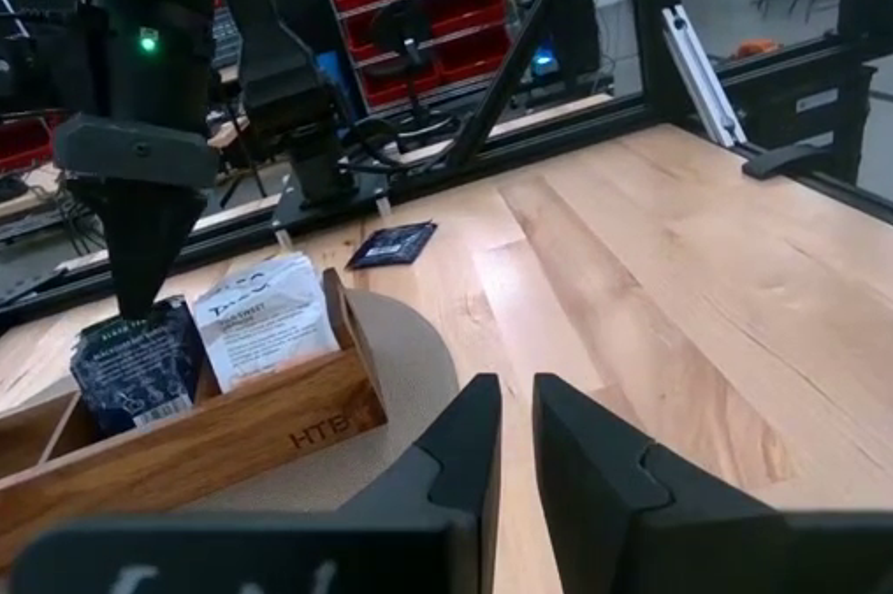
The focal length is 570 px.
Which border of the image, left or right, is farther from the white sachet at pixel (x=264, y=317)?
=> right
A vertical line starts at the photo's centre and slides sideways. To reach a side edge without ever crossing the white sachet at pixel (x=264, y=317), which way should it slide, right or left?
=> right
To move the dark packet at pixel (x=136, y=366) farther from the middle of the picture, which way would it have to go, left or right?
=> left
